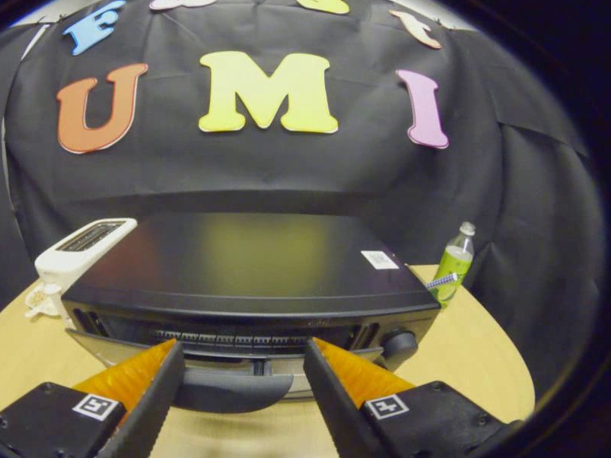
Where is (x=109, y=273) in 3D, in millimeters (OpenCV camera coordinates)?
(-172, 42, 167)

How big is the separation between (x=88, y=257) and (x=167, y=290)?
0.632 feet

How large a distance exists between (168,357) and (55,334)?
1.301ft

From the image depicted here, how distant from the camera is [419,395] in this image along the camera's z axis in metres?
0.07

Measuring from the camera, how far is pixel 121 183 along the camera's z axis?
19.69 inches

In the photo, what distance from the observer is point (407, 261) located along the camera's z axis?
791 mm

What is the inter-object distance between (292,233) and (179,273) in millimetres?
144

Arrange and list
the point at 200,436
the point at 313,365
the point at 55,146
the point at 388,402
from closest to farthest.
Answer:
1. the point at 388,402
2. the point at 313,365
3. the point at 200,436
4. the point at 55,146

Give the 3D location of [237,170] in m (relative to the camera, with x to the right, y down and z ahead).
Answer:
(-0.160, -0.167, 0.580)

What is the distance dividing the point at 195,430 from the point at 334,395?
0.24 meters

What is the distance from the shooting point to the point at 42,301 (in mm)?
264

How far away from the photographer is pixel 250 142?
0.58 m

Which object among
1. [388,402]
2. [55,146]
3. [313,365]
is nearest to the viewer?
[388,402]

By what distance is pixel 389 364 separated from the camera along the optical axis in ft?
0.62

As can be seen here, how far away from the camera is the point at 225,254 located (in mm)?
227

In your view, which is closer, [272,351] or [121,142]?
[272,351]

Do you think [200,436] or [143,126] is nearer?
[200,436]

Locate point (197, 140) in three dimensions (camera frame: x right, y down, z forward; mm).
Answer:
(-249, -260, 539)

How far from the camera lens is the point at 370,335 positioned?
0.18 meters

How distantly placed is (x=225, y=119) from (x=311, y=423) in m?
0.70

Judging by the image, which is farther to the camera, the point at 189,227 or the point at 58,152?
the point at 58,152

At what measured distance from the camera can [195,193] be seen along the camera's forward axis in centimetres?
56.0
